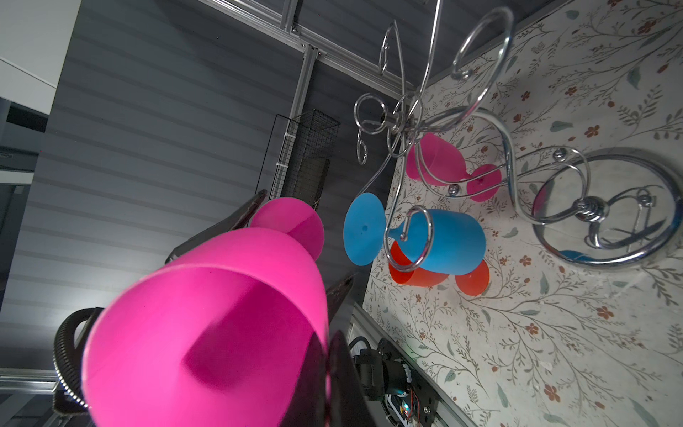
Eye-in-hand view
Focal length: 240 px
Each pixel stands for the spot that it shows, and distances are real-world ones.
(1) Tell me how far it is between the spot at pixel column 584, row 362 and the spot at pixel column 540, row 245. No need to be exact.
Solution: about 15 centimeters
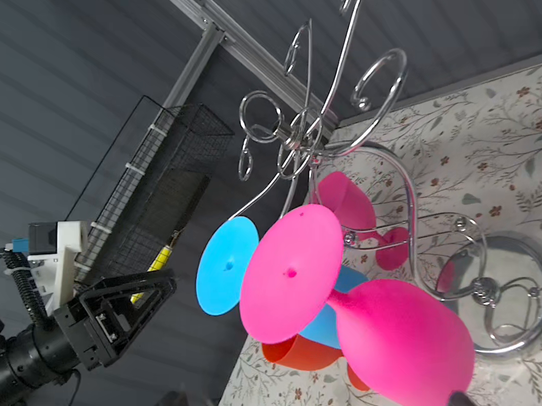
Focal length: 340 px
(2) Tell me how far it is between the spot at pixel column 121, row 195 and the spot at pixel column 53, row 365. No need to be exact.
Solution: about 41 centimeters
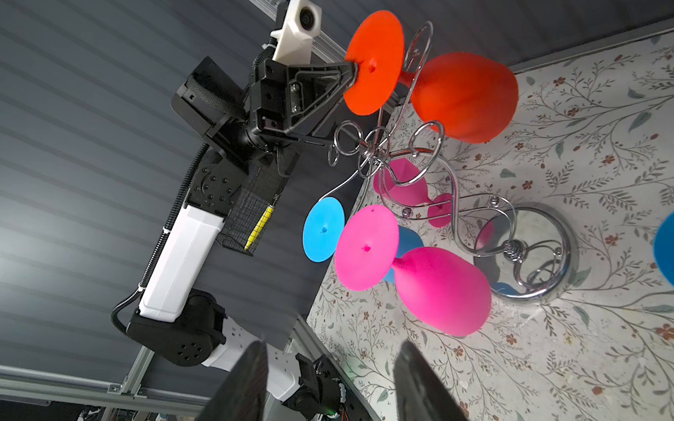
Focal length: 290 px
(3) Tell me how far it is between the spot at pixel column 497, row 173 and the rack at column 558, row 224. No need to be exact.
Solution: about 15 centimeters
